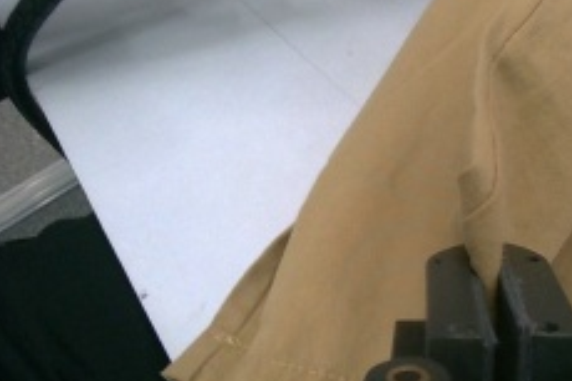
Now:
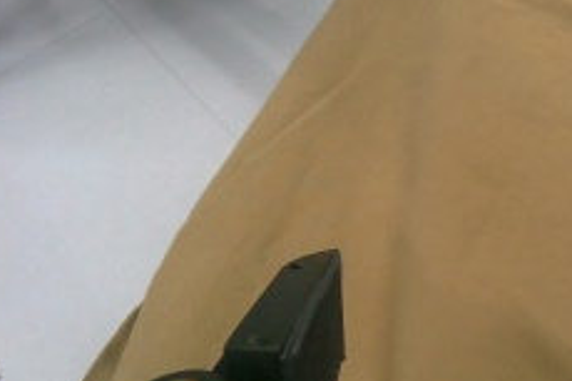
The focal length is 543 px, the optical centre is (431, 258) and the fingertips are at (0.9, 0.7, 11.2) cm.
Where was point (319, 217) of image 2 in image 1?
[443, 147]
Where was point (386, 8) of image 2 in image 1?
out of view
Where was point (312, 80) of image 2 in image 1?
[433, 39]
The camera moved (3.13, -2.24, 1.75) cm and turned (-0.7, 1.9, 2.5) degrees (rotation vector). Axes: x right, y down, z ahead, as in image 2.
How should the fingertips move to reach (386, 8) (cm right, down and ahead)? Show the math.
In image 1: out of view, so can't triangulate
Estimated depth ≈ 22.3 cm
Right of the camera = (x - centre x) · depth / focal length = (386 - 431) · 22.3 / 543 = -1.8 cm
Down from the camera = (y - centre y) · depth / focal length = (8 - 258) · 22.3 / 543 = -10.3 cm
Offset = (right, down, depth) - fingertips = (-1.8, -10.3, 22.3) - (0.9, 0.7, 11.2) = (-2.7, -11.0, 11.1) cm
Would the fingertips close on that exact spot? no
